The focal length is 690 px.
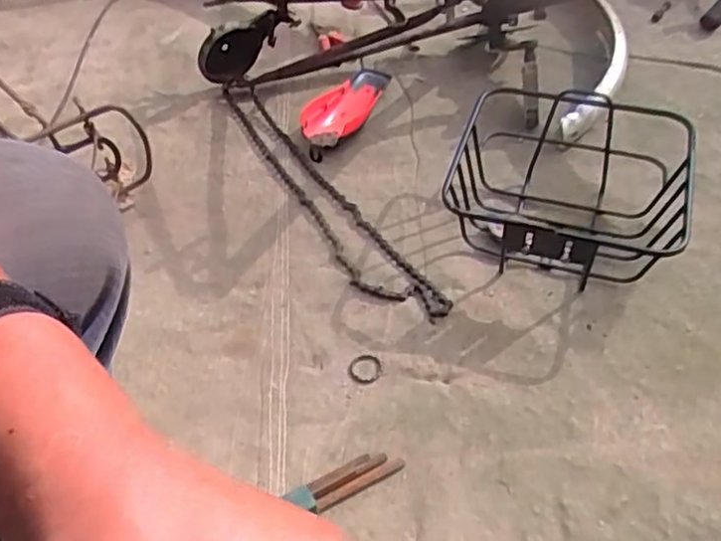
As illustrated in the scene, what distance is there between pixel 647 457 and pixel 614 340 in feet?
0.433

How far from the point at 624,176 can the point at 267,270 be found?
0.487 metres

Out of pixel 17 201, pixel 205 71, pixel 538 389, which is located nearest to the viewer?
pixel 17 201

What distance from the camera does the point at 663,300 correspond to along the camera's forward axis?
80.7 cm

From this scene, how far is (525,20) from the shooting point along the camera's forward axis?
3.336 ft

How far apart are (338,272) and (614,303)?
32.7 centimetres

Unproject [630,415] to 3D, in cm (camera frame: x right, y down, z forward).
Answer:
(27.6, 14.8, 72.0)

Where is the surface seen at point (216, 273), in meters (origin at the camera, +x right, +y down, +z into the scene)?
(-0.184, 0.004, 0.878)

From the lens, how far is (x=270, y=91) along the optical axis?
116.4 centimetres

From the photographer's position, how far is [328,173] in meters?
0.970

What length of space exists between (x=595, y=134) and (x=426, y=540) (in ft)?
1.941

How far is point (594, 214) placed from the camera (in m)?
0.882

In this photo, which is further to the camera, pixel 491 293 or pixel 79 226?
pixel 491 293

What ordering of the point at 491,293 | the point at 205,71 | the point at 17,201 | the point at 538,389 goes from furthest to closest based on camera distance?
the point at 205,71 → the point at 491,293 → the point at 538,389 → the point at 17,201

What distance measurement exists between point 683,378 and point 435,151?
0.437 m

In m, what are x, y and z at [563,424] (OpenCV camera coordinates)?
(0.207, 0.157, 0.715)

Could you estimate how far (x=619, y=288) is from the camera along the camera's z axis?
2.677 feet

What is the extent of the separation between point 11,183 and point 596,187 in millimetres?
743

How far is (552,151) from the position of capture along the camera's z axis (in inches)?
36.35

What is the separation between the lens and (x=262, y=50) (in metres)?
1.157

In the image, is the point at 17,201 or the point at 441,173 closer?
the point at 17,201

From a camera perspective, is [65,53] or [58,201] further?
[65,53]

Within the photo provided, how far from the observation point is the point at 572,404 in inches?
28.60
